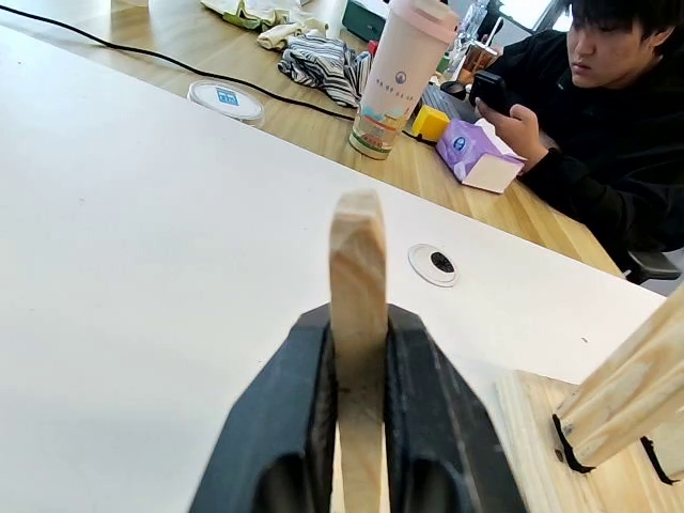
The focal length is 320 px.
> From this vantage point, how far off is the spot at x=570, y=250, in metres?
The camera is 0.558 m from the spot at x=570, y=250.
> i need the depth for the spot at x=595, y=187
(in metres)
Depth: 0.617 m.
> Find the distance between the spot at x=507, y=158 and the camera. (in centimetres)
Maybe 53.1 cm.
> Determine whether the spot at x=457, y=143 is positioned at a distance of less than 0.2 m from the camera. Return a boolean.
false
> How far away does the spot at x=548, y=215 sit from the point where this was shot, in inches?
Looks like 24.7 in.
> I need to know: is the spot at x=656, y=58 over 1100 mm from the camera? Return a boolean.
false
